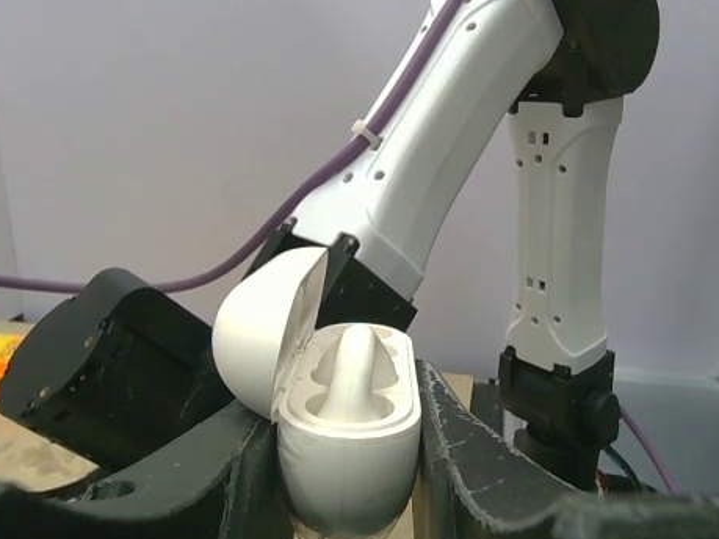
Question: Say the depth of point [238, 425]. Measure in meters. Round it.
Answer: It's 0.10 m away.

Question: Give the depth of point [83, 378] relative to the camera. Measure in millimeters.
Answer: Point [83, 378] sits about 217 mm away.

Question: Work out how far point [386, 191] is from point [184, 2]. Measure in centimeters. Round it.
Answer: Roughly 61 cm.

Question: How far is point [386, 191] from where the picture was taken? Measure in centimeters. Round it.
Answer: The camera is 29 cm from point [386, 191].

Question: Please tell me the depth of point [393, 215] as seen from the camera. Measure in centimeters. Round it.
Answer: 29 cm, roughly.

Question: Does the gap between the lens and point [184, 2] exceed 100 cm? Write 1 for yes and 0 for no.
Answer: 0

